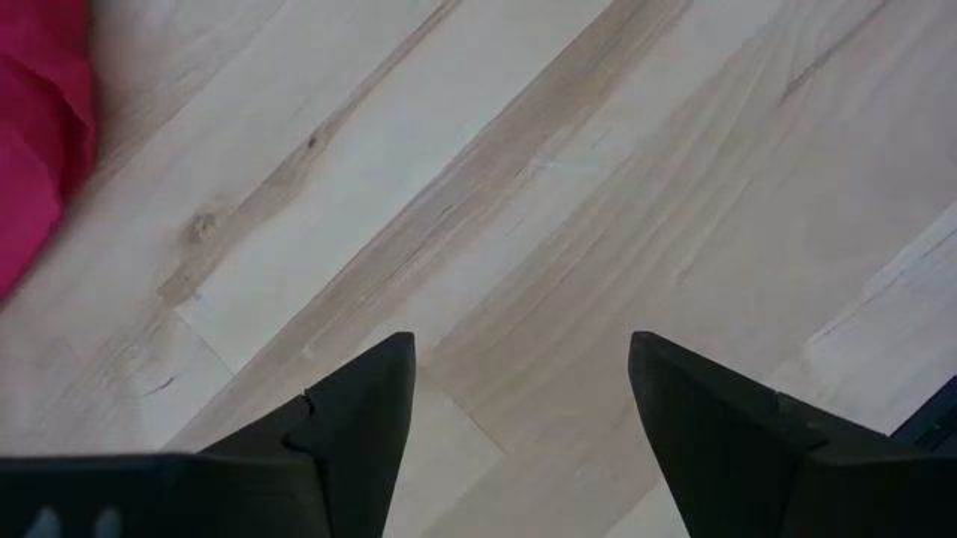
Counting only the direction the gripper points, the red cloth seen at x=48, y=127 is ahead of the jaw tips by 8.7 cm.
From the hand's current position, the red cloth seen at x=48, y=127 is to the left.
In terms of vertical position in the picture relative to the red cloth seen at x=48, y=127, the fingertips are further down.
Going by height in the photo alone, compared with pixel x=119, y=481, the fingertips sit higher.
